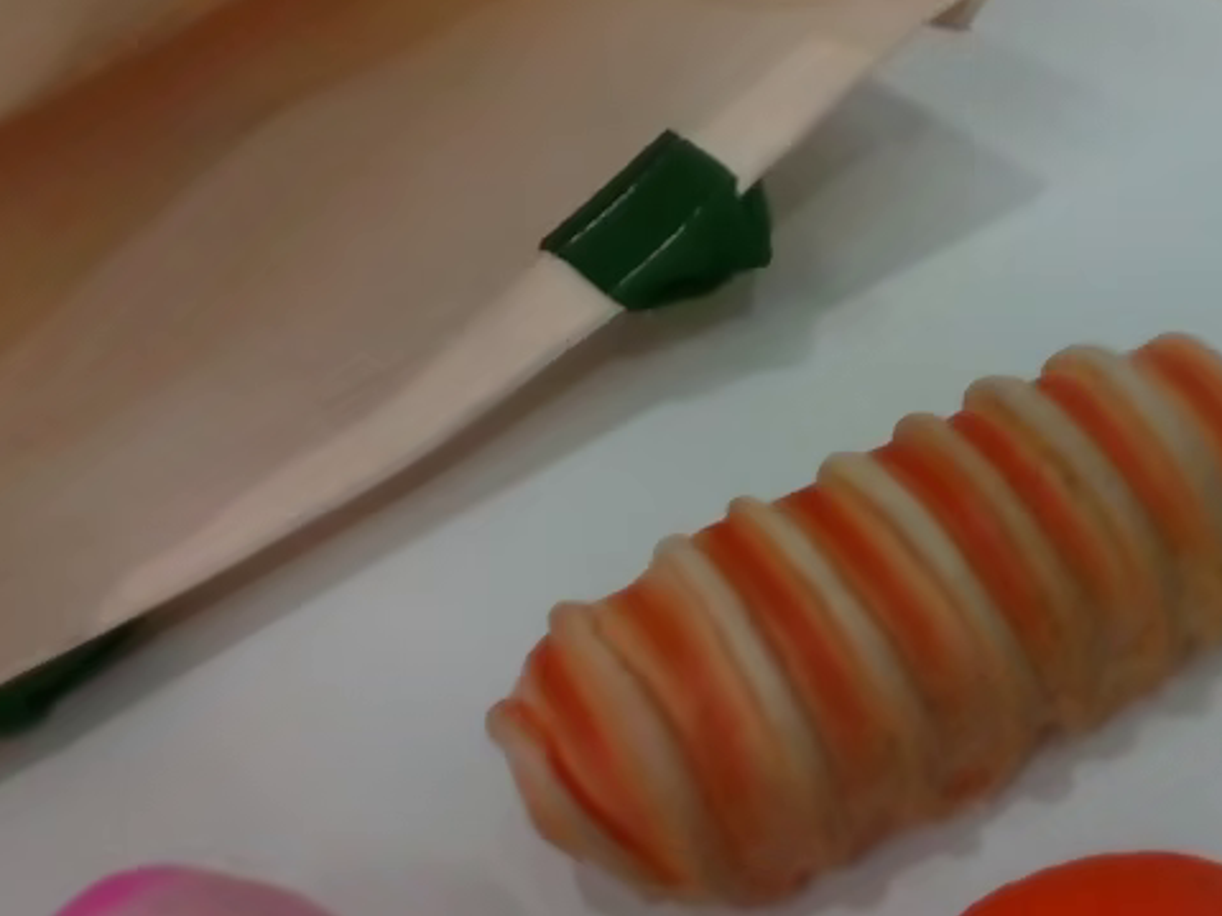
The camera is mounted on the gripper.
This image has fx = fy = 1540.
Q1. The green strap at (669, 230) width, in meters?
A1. 0.038m

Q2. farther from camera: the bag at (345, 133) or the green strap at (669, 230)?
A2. The bag

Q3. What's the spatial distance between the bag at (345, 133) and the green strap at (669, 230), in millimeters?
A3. 108mm

